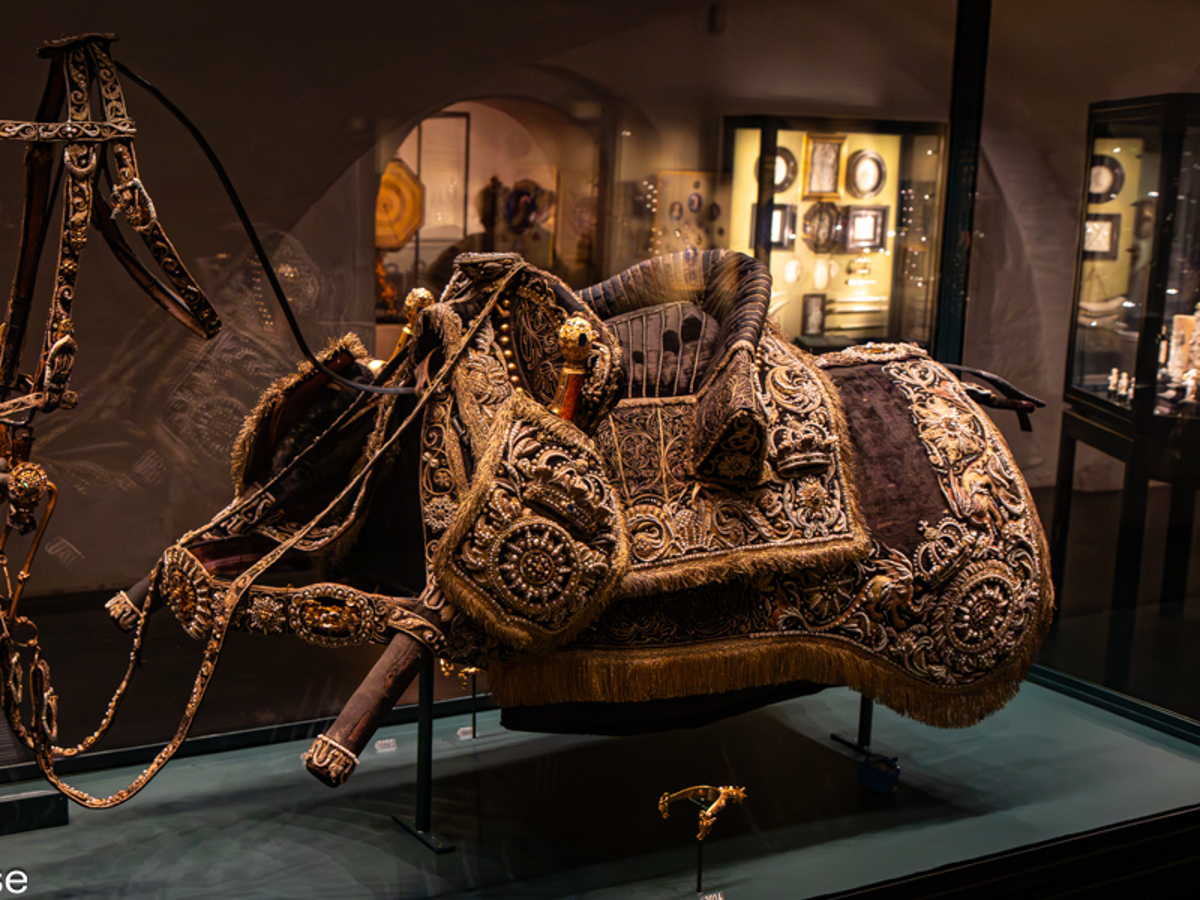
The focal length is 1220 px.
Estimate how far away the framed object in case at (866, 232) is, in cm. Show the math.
Edges: (862, 206), (862, 252)
Real size: about 14.3 cm
Size in the image = 252 - 206 = 46 px
Distance = focal length * real size / size in the image = 1220 * 14.3 / 46 = 379.3 cm
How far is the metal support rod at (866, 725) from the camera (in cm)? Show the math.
Edges: (867, 696), (862, 749)
Real size: about 14.0 cm
Size in the image = sqrt((867 - 862)^2 + (749 - 696)^2) = 53 px
Distance = focal length * real size / size in the image = 1220 * 14.0 / 53 = 322.3 cm
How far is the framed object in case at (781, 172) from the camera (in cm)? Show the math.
Edges: (779, 146), (779, 193)
Real size: about 13.9 cm
Size in the image = 193 - 146 = 47 px
Distance = focal length * real size / size in the image = 1220 * 13.9 / 47 = 360.8 cm
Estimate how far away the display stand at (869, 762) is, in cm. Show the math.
Edges: (860, 698), (896, 783)
Real size: about 23.2 cm
Size in the image = sqrt((896 - 860)^2 + (783 - 698)^2) = 92 px
Distance = focal length * real size / size in the image = 1220 * 23.2 / 92 = 307.7 cm
